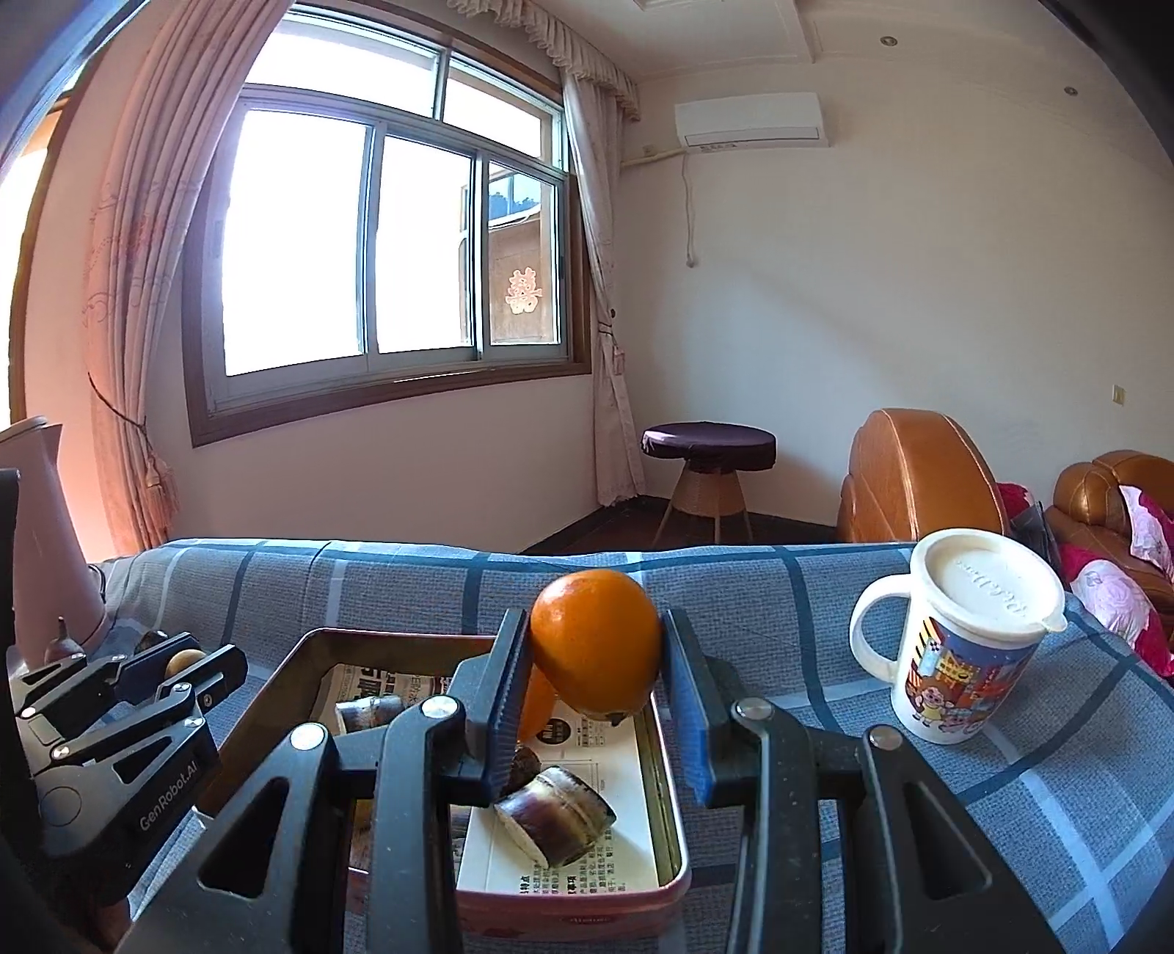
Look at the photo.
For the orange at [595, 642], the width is 32 millimeters.
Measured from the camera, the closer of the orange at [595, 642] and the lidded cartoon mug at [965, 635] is the orange.
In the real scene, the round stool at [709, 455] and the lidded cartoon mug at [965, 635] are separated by 1714 millimeters, point to point.
